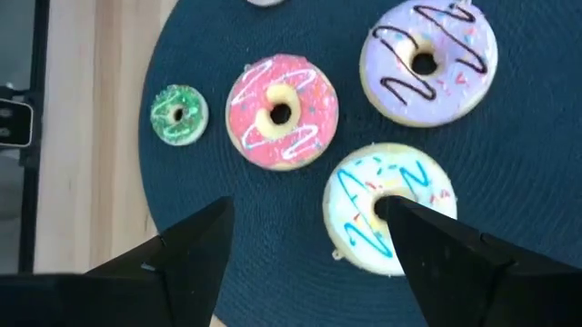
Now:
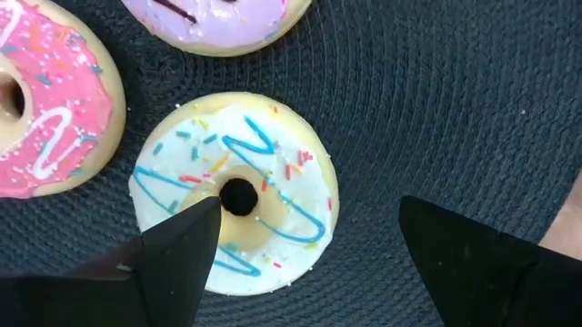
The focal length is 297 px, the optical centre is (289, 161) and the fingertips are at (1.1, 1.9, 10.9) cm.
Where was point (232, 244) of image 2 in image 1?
[379, 232]
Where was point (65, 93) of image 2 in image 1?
[319, 119]
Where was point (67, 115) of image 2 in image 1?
[315, 130]
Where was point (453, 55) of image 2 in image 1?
[557, 167]
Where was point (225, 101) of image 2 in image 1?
[405, 148]
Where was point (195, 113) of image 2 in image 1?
[385, 149]
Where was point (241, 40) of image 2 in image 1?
[428, 120]
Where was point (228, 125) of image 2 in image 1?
[405, 162]
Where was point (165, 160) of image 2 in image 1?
[360, 169]
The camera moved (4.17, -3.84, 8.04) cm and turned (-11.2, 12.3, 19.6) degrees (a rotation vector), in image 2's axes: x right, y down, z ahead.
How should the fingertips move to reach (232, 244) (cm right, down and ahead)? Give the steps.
In image 1: (379, 232)
Lens distortion: small
With the camera's turn undone = (379, 232) rotated by (11.2, -12.3, -19.6) degrees = (320, 150)
Disparity in y = 150 − 244 = -94 px
Pixels from centre = 150 − 161 = -11 px
Depth = (focal length × move down − pixels from centre × move ahead) ÷ disparity = (297 × (-3.84) − (-11) × 8.04) ÷ (-94) = (-1140.48 − (-88.44)) ÷ (-94) = -1052.04 ÷ (-94) = 11.2 cm
Right of the camera = (x − centre x) × depth ÷ focal length = (232 − 289) × 11.2 ÷ 297 = -2.1 cm
Down from the camera = (y − centre y) × depth ÷ focal length = (244 − 161) × 11.2 ÷ 297 = 3.1 cm
From the fingertips = (right, down, depth) − fingertips = (-2.1, 3.1, 11.2) − (1.1, 1.9, 10.9) = (-3.2, 1.2, 0.3) cm
Between the fingers? maybe
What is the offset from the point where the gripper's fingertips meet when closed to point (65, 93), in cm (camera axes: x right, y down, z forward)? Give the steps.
In image 1: (319, 119)
Lens distortion: small
With the camera's turn undone = (319, 119) rotated by (11.2, -12.3, -19.6) degrees = (229, 61)
Disparity in x = 229 − 65 = 164 px
Pixels from centre = 229 − 289 = -60 px
Depth = (focal length × move right − pixels from centre × move ahead) ÷ disparity = (297 × 4.17 − (-60) × 8.04) ÷ 164 = (1238.49 − (-482.4)) ÷ 164 = 1720.89 ÷ 164 = 10.5 cm
Right of the camera = (x − centre x) × depth ÷ focal length = (65 − 289) × 10.5 ÷ 297 = -7.9 cm
Down from the camera = (y − centre y) × depth ÷ focal length = (93 − 161) × 10.5 ÷ 297 = -2.4 cm
From the fingertips = (right, down, depth) − fingertips = (-7.9, -2.4, 10.5) − (1.1, 1.9, 10.9) = (-9.0, -4.3, -0.4) cm
Between the fingers? no
